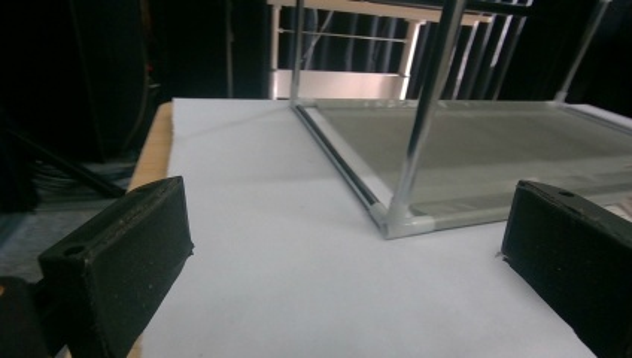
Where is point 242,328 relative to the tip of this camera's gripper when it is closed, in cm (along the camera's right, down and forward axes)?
(-4.2, 6.4, 3.0)

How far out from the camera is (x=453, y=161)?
316mm

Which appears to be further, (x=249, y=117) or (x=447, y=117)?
(x=447, y=117)

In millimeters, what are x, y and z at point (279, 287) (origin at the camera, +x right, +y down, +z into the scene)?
(-19, 55, 164)

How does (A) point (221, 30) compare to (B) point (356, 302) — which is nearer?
(B) point (356, 302)

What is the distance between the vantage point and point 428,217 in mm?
221

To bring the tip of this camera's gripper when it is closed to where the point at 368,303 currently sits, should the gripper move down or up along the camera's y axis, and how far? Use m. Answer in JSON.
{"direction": "down", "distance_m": 0.060}

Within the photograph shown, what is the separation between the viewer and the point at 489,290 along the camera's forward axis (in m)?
0.176

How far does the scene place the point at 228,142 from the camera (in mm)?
306

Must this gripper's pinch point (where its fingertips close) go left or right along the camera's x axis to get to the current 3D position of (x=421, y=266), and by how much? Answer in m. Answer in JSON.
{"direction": "right", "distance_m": 0.051}

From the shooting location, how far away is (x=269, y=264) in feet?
0.580

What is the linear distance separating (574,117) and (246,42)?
1386 millimetres

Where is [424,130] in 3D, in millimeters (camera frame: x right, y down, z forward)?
(60, -27, 181)

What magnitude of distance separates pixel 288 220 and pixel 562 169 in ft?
0.968

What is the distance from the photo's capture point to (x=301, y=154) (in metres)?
0.299

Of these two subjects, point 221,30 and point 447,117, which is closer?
point 447,117

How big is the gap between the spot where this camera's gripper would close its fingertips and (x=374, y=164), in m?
0.185

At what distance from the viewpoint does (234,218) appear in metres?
0.209

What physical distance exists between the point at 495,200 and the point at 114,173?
55.30 inches

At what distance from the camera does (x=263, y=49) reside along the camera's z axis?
1.583 meters

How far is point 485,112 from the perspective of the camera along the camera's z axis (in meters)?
0.487

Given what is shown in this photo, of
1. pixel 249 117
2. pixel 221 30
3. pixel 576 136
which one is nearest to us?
pixel 249 117

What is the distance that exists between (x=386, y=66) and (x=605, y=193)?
5.649ft

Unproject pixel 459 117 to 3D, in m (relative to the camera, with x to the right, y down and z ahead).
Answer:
(0.202, -0.087, 0.453)

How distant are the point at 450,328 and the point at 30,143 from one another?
1.281 metres

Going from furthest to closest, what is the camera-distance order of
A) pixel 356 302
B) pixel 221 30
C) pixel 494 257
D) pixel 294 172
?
pixel 221 30 > pixel 294 172 > pixel 494 257 > pixel 356 302

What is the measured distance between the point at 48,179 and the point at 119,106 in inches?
14.78
